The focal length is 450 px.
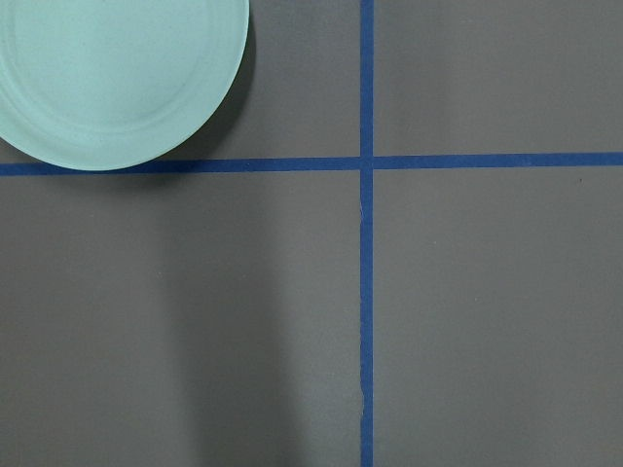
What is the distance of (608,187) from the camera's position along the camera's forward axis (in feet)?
1.141

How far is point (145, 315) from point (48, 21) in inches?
9.50

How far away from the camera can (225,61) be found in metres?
0.330

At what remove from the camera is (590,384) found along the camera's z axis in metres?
0.363

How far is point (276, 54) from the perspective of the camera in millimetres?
347

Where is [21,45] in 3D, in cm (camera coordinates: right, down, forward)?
(-22.2, -14.3, 34.3)

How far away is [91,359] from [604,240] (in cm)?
42.6

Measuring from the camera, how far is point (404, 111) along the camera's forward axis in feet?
1.139

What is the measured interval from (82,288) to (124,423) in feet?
0.394

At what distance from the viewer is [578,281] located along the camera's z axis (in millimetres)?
355

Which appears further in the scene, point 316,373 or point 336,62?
point 316,373

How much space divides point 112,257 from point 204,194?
0.093m

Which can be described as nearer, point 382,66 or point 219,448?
point 382,66

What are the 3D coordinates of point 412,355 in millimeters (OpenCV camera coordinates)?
(82, 101, 366)

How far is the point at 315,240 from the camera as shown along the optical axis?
359 mm

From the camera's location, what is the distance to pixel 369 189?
0.354 meters

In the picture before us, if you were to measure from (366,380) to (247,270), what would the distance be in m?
0.133

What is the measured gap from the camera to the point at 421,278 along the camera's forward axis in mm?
359

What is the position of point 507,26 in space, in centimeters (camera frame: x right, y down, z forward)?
(14.8, -15.5, 33.9)

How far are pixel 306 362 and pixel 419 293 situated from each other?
108 mm

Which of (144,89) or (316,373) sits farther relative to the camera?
(316,373)
